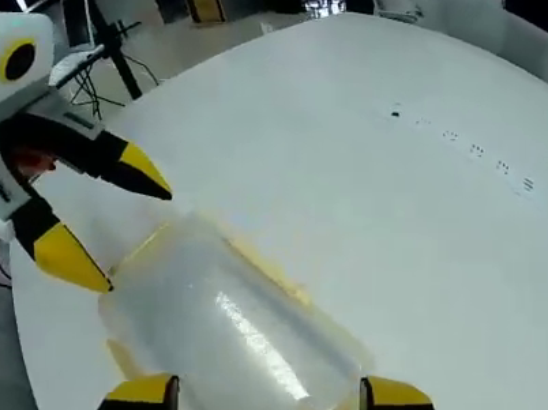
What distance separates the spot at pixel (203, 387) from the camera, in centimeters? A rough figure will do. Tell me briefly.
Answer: The spot at pixel (203, 387) has a depth from the camera of 19 centimeters.
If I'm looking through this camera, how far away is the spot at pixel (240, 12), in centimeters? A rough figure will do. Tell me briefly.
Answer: Looking through the camera, the spot at pixel (240, 12) is about 386 centimeters away.
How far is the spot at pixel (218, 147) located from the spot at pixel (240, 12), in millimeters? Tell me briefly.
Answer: Between the spot at pixel (218, 147) and the spot at pixel (240, 12), the distance is 4651 millimeters.
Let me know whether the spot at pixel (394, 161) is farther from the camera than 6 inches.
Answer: yes
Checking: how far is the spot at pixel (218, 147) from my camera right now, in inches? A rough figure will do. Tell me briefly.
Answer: From the viewpoint of this photo, the spot at pixel (218, 147) is 15 inches away.
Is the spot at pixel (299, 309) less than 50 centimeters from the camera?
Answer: yes
